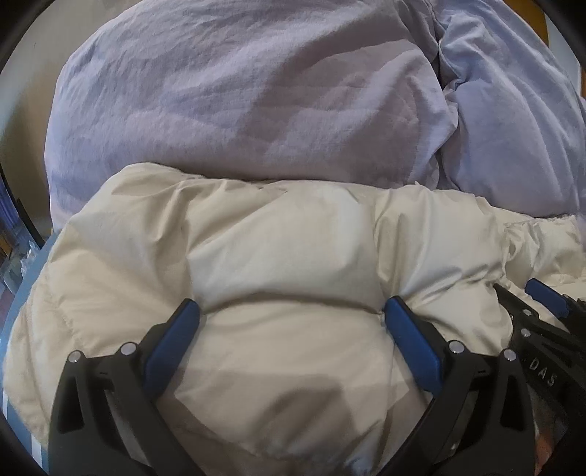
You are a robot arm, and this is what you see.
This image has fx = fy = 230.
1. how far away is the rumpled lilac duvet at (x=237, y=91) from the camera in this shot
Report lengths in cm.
I'd say 13.2 centimeters.
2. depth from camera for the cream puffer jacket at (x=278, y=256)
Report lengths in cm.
Somewhere near 10.1 centimeters.
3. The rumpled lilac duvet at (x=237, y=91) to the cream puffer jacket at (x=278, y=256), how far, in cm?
About 12.2 centimeters apart.
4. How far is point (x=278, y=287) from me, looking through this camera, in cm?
Depth: 10.1 centimeters.
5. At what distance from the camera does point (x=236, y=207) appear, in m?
Somewhere near 0.119 meters.
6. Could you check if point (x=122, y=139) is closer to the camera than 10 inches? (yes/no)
Yes.
